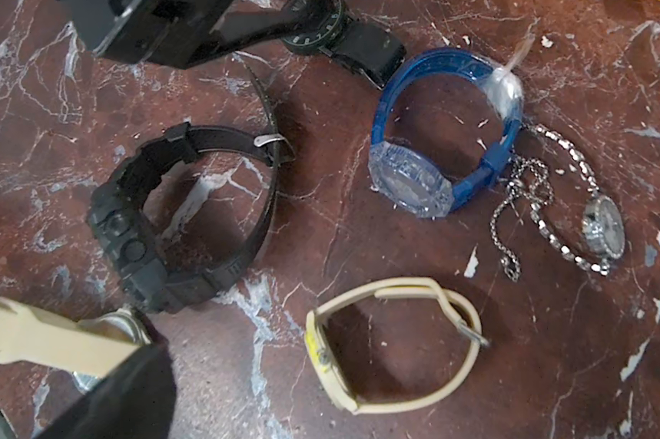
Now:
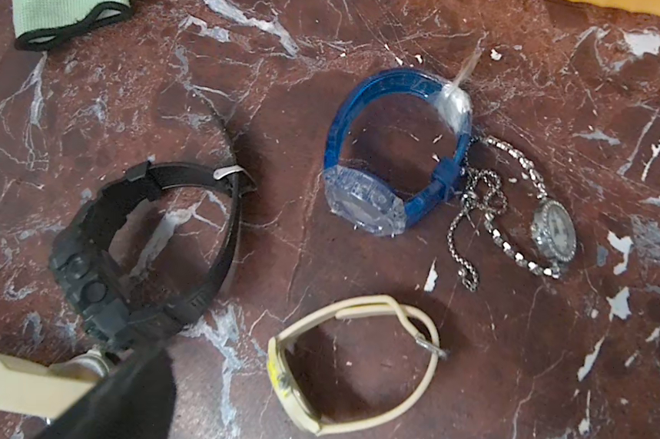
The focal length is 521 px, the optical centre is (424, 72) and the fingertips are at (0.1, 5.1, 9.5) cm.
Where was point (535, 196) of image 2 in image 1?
[585, 189]
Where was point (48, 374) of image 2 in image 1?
[77, 330]
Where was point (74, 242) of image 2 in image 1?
[114, 198]
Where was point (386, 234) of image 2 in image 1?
[429, 216]
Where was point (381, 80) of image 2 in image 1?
[429, 59]
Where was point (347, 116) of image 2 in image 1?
[393, 93]
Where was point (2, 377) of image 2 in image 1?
[33, 329]
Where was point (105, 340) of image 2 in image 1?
[141, 299]
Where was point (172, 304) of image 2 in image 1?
[210, 269]
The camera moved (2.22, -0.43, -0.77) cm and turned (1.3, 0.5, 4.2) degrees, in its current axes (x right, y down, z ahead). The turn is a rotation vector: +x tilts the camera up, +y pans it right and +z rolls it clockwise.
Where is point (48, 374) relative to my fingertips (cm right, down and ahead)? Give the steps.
Same point in image 1: (77, 330)
Lens distortion: small
Corrected for the turn = (77, 330) rotated by (-1.3, -0.5, -4.2) degrees = (87, 372)
Shift in x = 87 - 48 = 39 px
Pixels from centre = 87 - 424 = -337 px
Depth = (focal length × move right - pixels from centre × move ahead) / shift = (521 × 2.22 - (-337) × (-0.77)) / 39 = (1156.62 - 259.49) / 39 = 897.13 / 39 = 23.0 cm
Right of the camera ≈ -16.6 cm
Down from the camera ≈ 12.4 cm
Offset = (right, down, depth) - fingertips = (-16.6, 12.4, 23.0) - (0.1, 5.1, 9.5) = (-16.7, 7.3, 13.5) cm
Would the fingertips close on that exact spot? no
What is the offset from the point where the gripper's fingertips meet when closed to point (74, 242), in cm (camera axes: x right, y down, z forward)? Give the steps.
Same point in image 1: (114, 198)
Lens distortion: small
Corrected for the turn = (114, 198) rotated by (-1.3, -0.5, -4.2) degrees = (116, 234)
Shift in x = 116 - 74 = 42 px
Pixels from centre = 116 - 424 = -308 px
Depth = (focal length × move right - pixels from centre × move ahead) / shift = (521 × 2.22 - (-308) × (-0.77)) / 42 = (1156.62 - 237.16) / 42 = 919.46 / 42 = 21.9 cm
Right of the camera ≈ -14.7 cm
Down from the camera ≈ 6.7 cm
Offset = (right, down, depth) - fingertips = (-14.7, 6.7, 21.9) - (0.1, 5.1, 9.5) = (-14.8, 1.6, 12.4) cm
Would the fingertips close on that exact spot? no
